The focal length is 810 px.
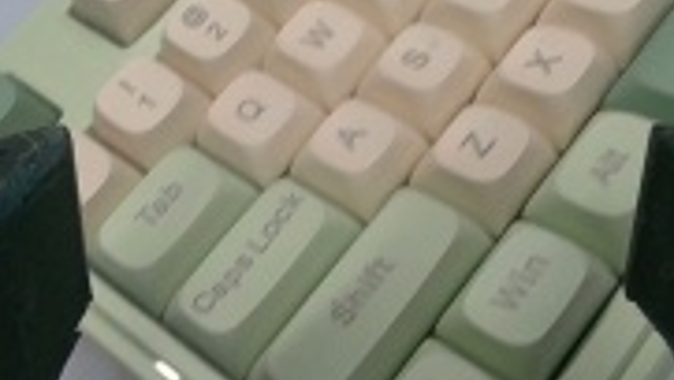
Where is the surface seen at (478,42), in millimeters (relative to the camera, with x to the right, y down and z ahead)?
(25, -25, 143)

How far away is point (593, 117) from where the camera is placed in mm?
132

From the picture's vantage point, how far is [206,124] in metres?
0.143

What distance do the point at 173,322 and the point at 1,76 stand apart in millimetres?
61

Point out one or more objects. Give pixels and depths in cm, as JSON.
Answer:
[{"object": "keyboard", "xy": [422, 65], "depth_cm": 13.9}]

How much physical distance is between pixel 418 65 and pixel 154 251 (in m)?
0.054

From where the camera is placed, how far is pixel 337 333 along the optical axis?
0.386 ft

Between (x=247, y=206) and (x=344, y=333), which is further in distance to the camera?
(x=247, y=206)

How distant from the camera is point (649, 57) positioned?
0.433 feet

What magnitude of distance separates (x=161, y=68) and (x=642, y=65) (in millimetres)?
82

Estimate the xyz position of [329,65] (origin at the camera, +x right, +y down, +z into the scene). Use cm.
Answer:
(-0.1, -2.2, 14.4)

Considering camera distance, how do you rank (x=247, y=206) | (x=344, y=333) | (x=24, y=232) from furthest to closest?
1. (x=247, y=206)
2. (x=344, y=333)
3. (x=24, y=232)

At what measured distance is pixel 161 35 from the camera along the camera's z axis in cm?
15.2

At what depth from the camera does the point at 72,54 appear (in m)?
0.164

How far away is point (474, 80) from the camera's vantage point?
0.460ft

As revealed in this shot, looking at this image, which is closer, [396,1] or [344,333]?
[344,333]

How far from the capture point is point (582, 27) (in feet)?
0.451
